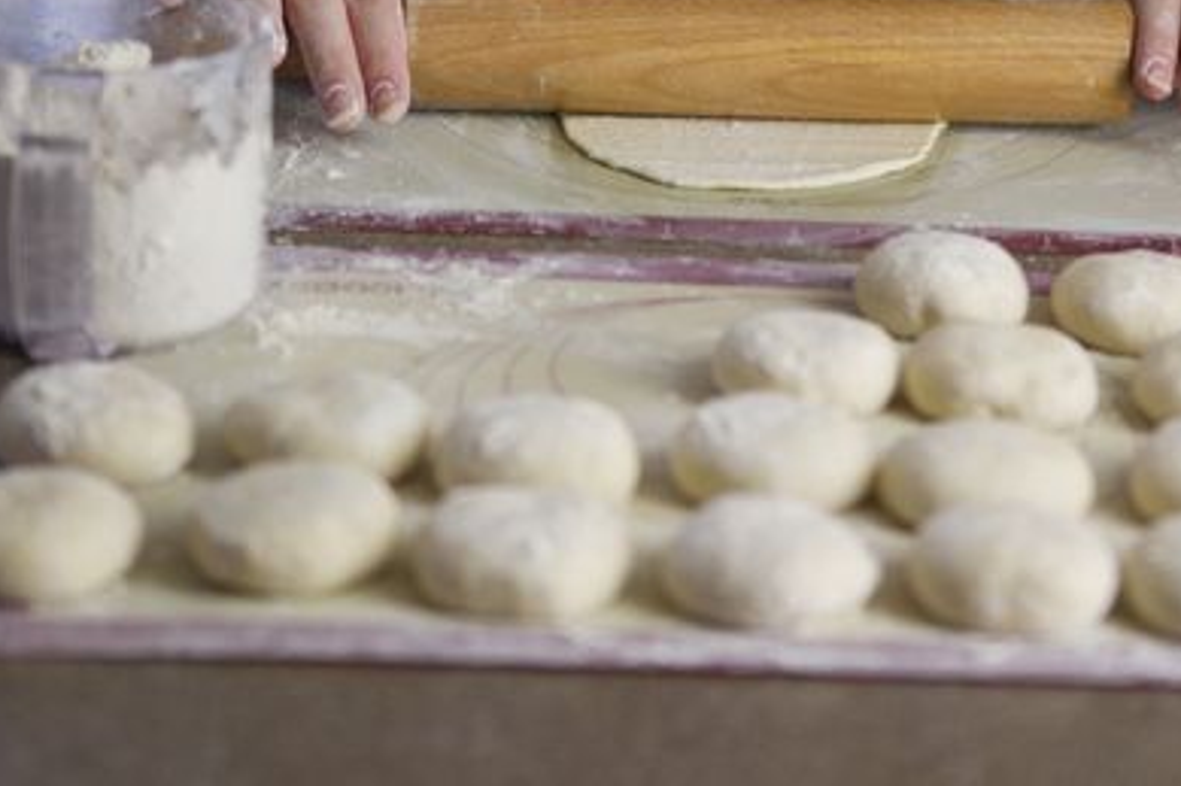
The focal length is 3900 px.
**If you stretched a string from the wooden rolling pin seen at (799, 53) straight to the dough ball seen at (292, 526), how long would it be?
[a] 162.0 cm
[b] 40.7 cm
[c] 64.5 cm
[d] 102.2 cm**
[b] 40.7 cm

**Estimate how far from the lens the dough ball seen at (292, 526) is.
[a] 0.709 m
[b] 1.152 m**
[b] 1.152 m

